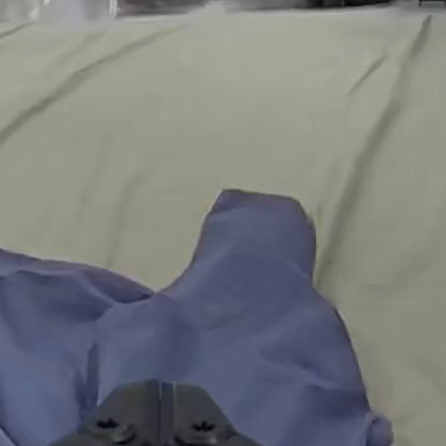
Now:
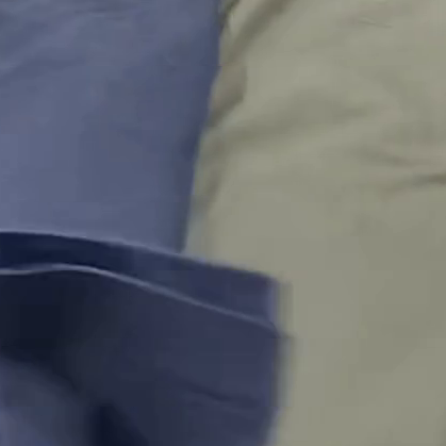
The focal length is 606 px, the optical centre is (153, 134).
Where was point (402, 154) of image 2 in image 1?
out of view
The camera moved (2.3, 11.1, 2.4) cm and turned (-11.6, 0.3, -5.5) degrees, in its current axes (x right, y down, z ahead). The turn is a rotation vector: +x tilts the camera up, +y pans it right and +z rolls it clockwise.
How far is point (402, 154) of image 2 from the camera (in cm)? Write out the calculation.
In image 1: out of view, so can't triangulate
Estimated depth ≈ 25.3 cm
